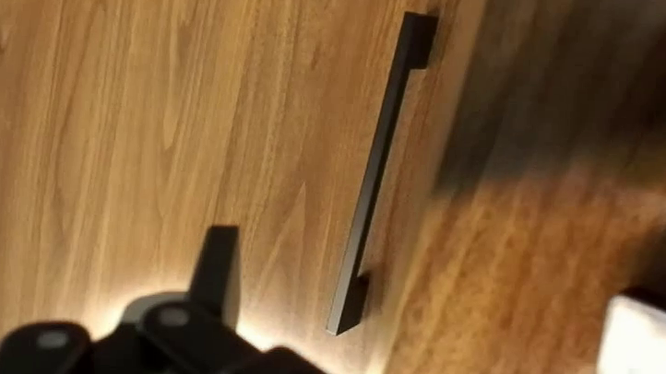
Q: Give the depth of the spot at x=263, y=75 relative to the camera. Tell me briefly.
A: The spot at x=263, y=75 lies at roughly 507mm from the camera.
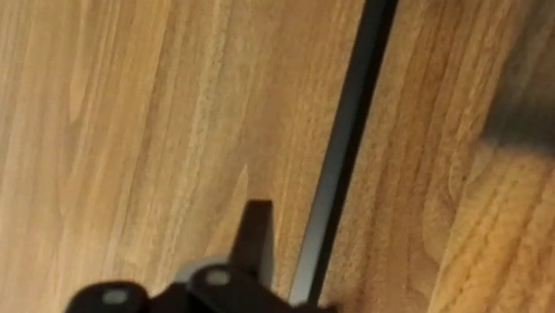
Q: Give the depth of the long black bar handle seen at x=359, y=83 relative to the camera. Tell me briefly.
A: The long black bar handle seen at x=359, y=83 lies at roughly 218mm from the camera.
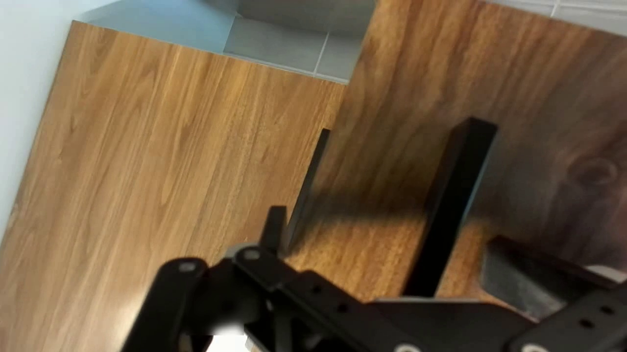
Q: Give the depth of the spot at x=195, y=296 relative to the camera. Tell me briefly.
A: The spot at x=195, y=296 lies at roughly 95mm from the camera.
